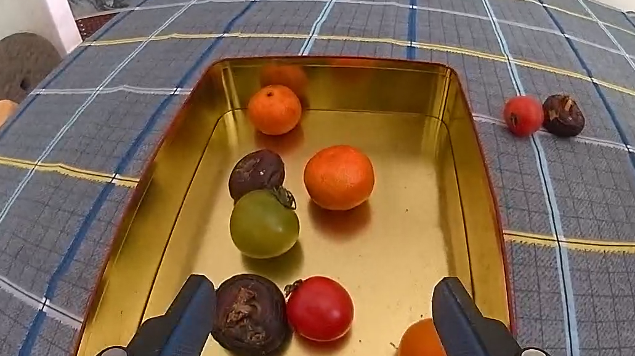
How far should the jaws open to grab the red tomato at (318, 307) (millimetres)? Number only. 30
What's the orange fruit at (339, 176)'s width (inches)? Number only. 1.5
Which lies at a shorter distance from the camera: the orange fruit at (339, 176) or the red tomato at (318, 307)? red tomato
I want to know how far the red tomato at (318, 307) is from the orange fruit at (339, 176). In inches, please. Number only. 2.9
